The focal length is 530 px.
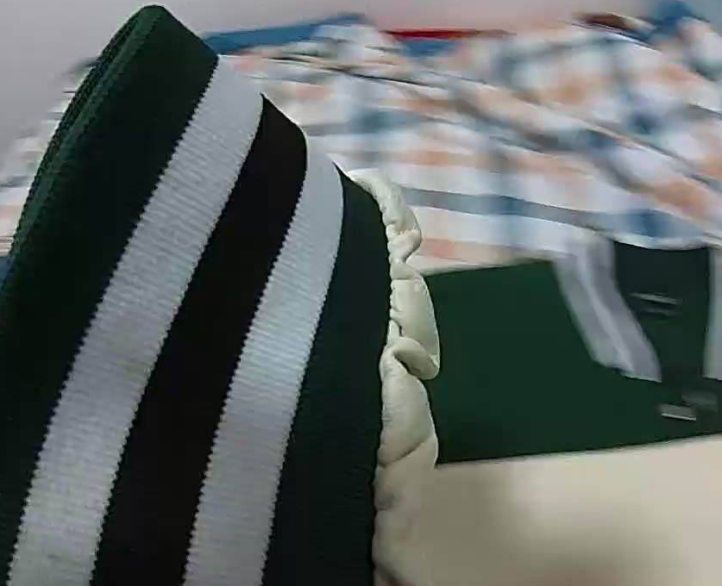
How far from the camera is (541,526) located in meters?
0.261

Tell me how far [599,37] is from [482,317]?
46.2 centimetres

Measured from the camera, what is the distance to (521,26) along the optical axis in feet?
2.574

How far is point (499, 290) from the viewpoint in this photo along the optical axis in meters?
0.391

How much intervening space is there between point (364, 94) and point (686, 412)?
502mm

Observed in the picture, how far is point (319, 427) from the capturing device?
69mm

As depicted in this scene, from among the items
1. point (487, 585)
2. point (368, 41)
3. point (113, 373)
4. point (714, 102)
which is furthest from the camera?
point (368, 41)

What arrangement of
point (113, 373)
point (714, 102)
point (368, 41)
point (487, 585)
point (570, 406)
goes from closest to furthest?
point (113, 373)
point (487, 585)
point (570, 406)
point (714, 102)
point (368, 41)

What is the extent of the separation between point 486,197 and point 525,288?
127mm

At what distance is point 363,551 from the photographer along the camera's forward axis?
68 millimetres

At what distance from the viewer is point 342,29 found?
2.367ft

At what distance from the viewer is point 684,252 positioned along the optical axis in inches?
16.18

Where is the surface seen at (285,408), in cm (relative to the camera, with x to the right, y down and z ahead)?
(-1.0, 1.5, 6.6)

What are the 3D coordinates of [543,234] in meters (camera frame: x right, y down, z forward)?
(0.159, -0.056, 0.446)

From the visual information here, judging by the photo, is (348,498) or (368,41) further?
(368,41)

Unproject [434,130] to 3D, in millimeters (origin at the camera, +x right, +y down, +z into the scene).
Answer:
(80, -182, 564)

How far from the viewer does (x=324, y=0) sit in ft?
2.623

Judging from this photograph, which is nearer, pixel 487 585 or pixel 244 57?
pixel 487 585

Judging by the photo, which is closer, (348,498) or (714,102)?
(348,498)

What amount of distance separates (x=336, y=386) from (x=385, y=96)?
1.980 feet

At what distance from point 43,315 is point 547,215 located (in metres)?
0.465

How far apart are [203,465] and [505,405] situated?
0.296 metres

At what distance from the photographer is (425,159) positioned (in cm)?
53.1
